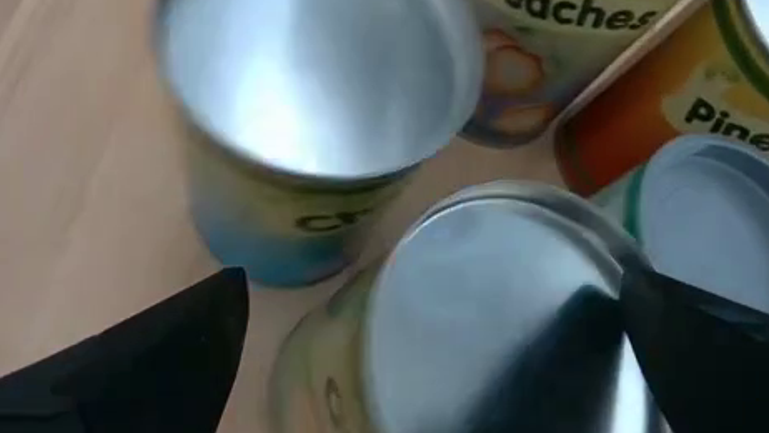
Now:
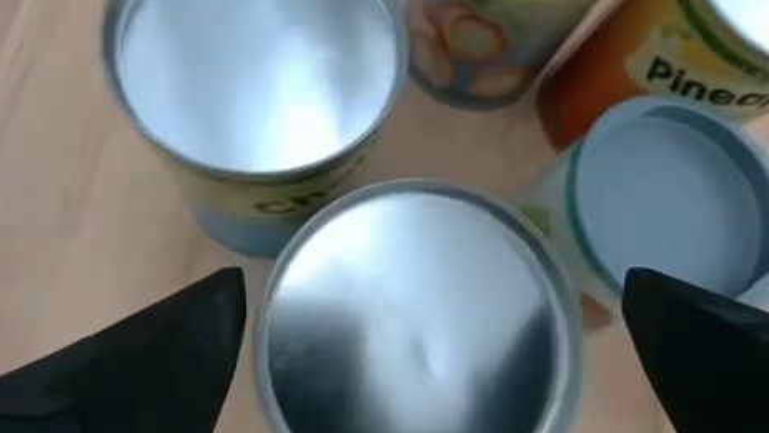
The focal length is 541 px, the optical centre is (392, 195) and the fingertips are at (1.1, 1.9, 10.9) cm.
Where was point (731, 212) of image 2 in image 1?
out of view
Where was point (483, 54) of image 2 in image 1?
[515, 87]
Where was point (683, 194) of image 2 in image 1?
[736, 235]
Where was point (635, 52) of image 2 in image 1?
[674, 92]
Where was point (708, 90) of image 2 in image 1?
[750, 135]
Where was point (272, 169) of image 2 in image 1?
[334, 174]
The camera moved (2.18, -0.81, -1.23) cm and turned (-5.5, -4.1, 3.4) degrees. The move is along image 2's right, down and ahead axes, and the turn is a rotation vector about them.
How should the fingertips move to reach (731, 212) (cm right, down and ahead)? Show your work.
In image 1: out of view, so can't triangulate
Depth ≈ 15.2 cm
Right of the camera = (x - centre x) · depth / focal length = (731 - 392) · 15.2 / 541 = 9.5 cm
Down from the camera = (y - centre y) · depth / focal length = (212 - 195) · 15.2 / 541 = 0.5 cm
From the fingertips = (right, down, depth) - fingertips = (9.5, 0.5, 15.2) - (1.1, 1.9, 10.9) = (8.4, -1.4, 4.3) cm
Between the fingers? no
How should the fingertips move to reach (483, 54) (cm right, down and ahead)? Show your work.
In image 1: (515, 87)
Lens distortion: small
Corrected for the turn = (515, 87) rotated by (5.5, 4.1, -3.4) degrees = (552, 20)
Shift in x = 552 - 483 = 69 px
Pixels from centre = 552 - 392 = 160 px
Depth = (focal length · move right - pixels from centre · move ahead) / shift = (541 · 2.18 - 160 · (-1.23)) / 69 = (1179.38 - (-196.8)) / 69 = 1376.18 / 69 = 19.9 cm
Right of the camera = (x - centre x) · depth / focal length = (483 - 392) · 19.9 / 541 = 3.3 cm
Down from the camera = (y - centre y) · depth / focal length = (54 - 195) · 19.9 / 541 = -5.2 cm
From the fingertips = (right, down, depth) - fingertips = (3.3, -5.2, 19.9) - (1.1, 1.9, 10.9) = (2.2, -7.1, 9.0) cm
Between the fingers? no
